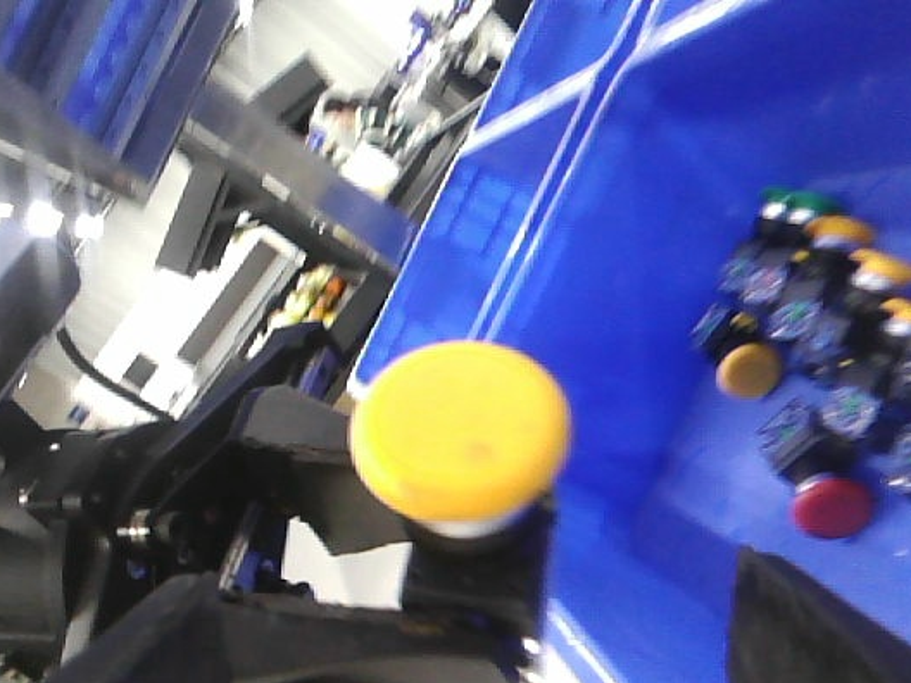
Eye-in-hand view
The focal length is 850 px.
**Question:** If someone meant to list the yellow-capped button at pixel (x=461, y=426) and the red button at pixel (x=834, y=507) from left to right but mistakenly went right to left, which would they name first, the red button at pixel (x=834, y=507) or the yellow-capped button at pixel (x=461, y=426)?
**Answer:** the red button

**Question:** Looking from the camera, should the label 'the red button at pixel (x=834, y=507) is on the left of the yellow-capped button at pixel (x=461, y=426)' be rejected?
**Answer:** yes

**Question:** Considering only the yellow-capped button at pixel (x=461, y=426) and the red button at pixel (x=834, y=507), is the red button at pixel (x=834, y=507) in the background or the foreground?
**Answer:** the background

